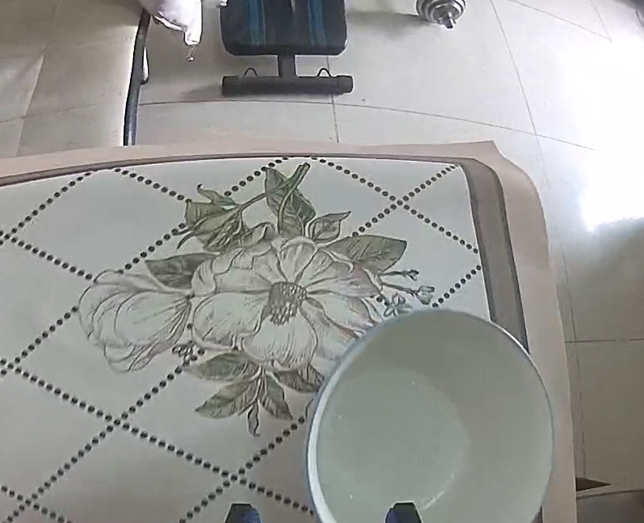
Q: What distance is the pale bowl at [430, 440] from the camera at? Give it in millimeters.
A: 239 mm.
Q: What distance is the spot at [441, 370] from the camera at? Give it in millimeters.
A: 228 mm.
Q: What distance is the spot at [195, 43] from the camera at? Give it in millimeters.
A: 774 mm.
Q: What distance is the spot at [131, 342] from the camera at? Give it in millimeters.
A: 219 mm.
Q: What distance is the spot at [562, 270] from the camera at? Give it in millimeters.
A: 1174 mm.
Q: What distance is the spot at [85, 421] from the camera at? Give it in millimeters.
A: 203 mm.
